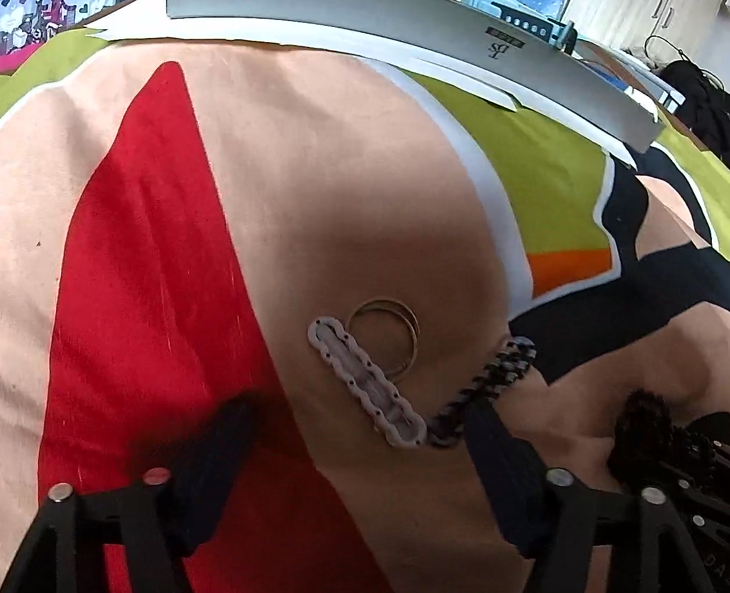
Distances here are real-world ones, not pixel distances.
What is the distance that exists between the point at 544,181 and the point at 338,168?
0.10 m

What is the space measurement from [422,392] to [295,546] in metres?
0.07

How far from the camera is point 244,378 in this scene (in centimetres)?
11.2

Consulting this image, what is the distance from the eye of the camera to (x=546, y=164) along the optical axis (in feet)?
0.51

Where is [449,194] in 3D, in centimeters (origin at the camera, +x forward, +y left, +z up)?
(13.8, -3.4, 4.1)

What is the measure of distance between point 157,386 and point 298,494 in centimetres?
5.7

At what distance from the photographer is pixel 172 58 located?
0.387 feet

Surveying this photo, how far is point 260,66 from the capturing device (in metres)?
0.13

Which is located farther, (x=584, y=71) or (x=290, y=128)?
(x=584, y=71)

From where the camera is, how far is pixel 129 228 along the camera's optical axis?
10.3 centimetres

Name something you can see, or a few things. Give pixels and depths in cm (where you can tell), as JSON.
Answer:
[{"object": "colourful bedspread", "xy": [296, 179], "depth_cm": 12.9}, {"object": "white chain bracelet", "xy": [366, 381]}, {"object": "black-and-white braided bracelet", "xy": [495, 378]}, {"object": "long grey jewelry case", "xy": [354, 4], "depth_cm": 13.5}, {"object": "black bag", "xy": [717, 121]}]

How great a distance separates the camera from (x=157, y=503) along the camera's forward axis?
0.06m

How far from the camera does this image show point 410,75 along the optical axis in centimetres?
14.3

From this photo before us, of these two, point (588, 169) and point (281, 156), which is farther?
point (588, 169)

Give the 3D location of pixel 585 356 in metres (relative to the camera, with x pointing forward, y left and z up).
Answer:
(0.149, -0.107, -0.028)

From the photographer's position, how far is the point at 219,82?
4.82 inches

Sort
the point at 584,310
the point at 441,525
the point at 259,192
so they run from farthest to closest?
the point at 584,310 > the point at 259,192 > the point at 441,525

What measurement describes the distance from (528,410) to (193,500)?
124 mm
